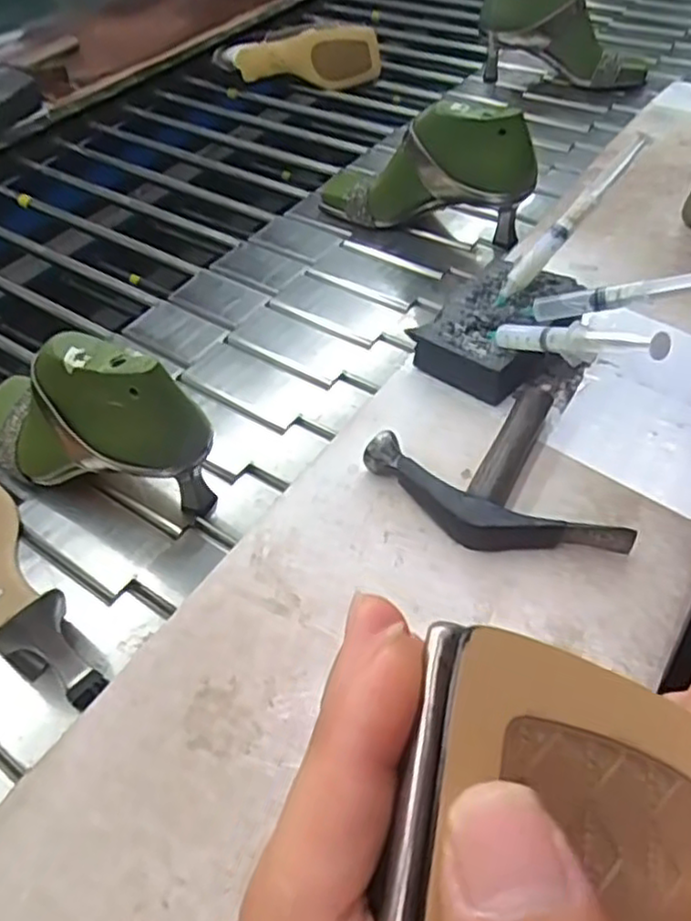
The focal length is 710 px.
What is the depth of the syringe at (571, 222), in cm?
53.2
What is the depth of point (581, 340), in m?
0.447
